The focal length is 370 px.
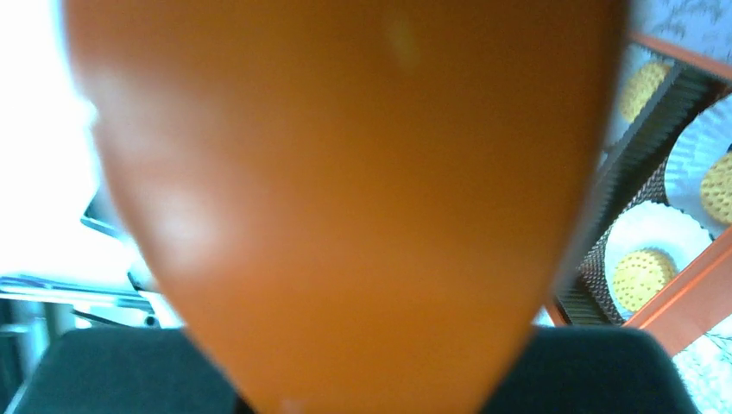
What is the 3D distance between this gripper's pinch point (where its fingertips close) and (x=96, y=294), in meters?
0.808

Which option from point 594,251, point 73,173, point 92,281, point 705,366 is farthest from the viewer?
point 92,281

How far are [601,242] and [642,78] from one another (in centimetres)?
14.0

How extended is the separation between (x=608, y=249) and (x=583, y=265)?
0.090 ft

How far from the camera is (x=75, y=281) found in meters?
0.719

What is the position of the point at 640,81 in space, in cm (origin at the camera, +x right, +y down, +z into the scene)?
(22.0, -10.5, 30.0)

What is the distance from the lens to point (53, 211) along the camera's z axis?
642 millimetres

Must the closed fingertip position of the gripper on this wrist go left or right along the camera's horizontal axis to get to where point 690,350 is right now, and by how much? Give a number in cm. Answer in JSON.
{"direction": "right", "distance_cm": 21.7}

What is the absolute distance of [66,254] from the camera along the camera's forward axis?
0.687 meters

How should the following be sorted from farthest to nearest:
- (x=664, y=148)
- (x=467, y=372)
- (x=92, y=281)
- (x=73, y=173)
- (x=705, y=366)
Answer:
(x=92, y=281) > (x=73, y=173) > (x=664, y=148) > (x=705, y=366) > (x=467, y=372)

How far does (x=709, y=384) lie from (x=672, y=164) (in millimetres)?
149

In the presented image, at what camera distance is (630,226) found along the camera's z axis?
308 millimetres

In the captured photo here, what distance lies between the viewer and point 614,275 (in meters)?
0.316

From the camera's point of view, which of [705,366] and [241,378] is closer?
[241,378]

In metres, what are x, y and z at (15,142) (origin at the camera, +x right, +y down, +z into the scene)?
(-0.552, -0.107, 0.577)

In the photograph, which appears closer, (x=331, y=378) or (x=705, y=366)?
(x=331, y=378)

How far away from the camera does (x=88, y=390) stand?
0.101 ft

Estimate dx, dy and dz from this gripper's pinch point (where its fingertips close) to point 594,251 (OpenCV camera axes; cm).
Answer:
(20.5, 1.8, 18.7)

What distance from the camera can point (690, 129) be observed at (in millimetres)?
263

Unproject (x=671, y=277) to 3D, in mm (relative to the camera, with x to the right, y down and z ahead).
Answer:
(220, 48, 269)

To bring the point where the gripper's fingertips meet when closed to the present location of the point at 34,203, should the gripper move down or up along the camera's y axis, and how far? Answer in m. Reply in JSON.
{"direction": "up", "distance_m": 0.031}

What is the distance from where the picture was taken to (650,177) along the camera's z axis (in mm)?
286

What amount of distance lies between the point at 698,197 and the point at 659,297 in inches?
2.98

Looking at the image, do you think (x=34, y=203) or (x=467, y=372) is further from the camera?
(x=34, y=203)

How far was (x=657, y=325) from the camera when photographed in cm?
25.8

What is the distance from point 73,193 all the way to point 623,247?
2.603 feet
